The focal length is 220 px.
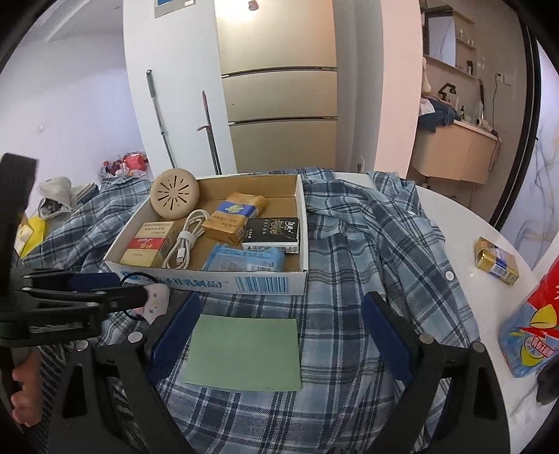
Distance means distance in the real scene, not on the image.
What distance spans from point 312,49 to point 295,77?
159mm

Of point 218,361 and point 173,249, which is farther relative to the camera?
point 173,249

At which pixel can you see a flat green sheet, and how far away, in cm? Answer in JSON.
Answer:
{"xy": [245, 353], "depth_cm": 15.9}

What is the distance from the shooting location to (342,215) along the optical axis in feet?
0.924

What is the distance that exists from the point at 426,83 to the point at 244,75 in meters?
0.953

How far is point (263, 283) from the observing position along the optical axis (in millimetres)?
192

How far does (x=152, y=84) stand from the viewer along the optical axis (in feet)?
3.628

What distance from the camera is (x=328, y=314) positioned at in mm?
188

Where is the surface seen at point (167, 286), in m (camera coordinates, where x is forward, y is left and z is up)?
(0.195, 0.114, -0.055)

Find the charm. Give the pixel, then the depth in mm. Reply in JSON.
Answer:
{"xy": [157, 298], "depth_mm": 181}

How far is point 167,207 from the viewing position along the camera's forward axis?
0.982ft

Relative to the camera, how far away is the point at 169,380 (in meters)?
0.139

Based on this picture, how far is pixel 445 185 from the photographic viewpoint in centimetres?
153.1

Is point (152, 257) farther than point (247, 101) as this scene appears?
No

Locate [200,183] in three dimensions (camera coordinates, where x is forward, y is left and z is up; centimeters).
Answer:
(32.7, 12.7, 8.0)

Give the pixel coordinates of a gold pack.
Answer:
(496,260)

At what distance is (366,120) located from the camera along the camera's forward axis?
1.105 m

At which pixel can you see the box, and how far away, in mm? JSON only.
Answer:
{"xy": [209, 283], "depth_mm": 196}

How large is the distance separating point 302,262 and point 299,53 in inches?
36.71

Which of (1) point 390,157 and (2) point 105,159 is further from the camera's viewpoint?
(2) point 105,159

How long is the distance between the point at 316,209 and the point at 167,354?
0.883 feet
